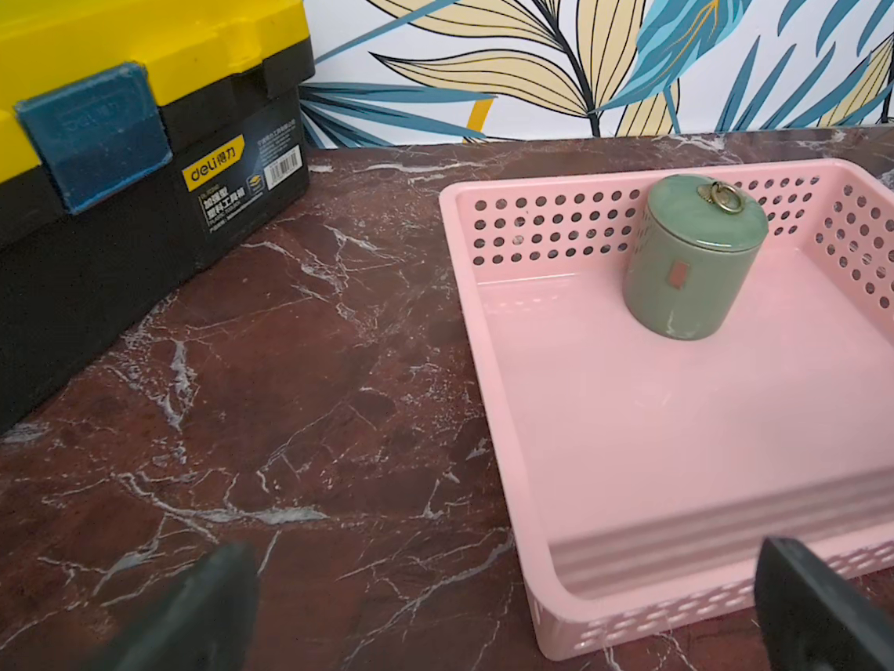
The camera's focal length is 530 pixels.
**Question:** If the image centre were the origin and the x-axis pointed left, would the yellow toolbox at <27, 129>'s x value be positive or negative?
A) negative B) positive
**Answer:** B) positive

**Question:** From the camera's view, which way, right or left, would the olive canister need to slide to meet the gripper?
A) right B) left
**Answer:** B) left

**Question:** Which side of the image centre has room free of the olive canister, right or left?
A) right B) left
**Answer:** B) left

